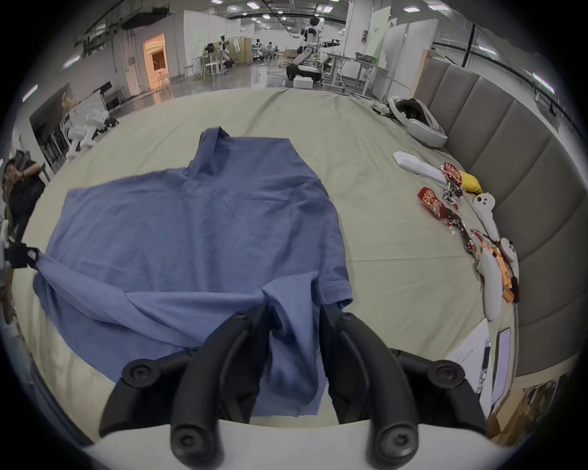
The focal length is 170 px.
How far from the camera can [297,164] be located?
0.847 ft

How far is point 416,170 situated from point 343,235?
0.26 metres

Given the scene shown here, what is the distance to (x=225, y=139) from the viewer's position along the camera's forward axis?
0.25 meters

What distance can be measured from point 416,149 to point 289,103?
1.290 ft

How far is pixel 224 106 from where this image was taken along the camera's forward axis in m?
0.41

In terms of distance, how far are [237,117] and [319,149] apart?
244 mm

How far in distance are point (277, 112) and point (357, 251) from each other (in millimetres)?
404

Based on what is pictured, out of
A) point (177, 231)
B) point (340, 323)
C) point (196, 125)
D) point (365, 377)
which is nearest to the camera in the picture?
point (365, 377)

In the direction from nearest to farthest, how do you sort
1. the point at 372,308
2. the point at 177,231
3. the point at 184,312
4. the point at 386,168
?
1. the point at 184,312
2. the point at 372,308
3. the point at 177,231
4. the point at 386,168

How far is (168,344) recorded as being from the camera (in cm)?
11.6

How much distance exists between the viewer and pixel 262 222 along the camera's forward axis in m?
0.20

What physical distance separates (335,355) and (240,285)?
0.365 ft

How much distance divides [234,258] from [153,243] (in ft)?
0.36

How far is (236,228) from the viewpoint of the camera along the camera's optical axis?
0.19 metres

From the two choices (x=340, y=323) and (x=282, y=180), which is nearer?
(x=340, y=323)

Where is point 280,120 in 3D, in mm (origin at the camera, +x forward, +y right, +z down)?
(351, -32, -270)

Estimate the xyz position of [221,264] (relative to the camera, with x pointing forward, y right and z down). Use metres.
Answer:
(0.167, -0.074, 0.030)

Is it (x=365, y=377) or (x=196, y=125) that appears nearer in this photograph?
(x=365, y=377)

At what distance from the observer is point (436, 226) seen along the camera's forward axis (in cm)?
22.8

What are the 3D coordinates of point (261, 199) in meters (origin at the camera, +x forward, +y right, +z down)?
(0.216, -0.041, -0.045)

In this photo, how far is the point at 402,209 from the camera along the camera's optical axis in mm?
235

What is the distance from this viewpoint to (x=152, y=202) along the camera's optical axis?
0.652 feet

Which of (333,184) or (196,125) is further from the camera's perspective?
(196,125)
